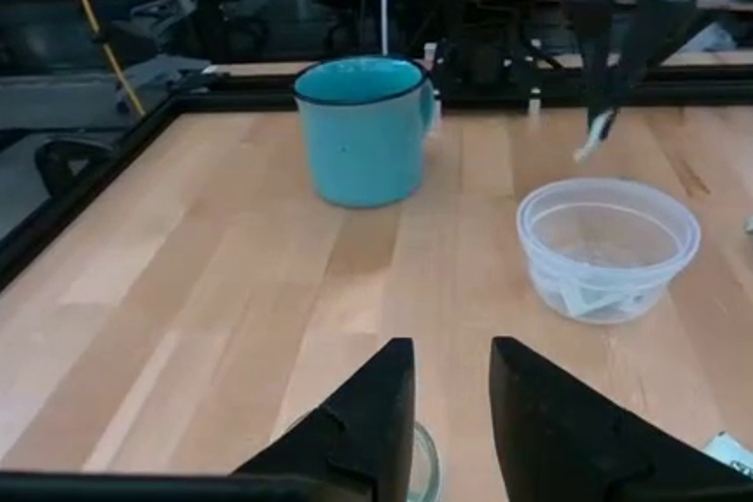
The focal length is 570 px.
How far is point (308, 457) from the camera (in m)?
0.062
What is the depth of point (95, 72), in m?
3.199
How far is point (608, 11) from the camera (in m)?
0.310
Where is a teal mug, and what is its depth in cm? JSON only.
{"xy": [376, 121], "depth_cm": 42.6}
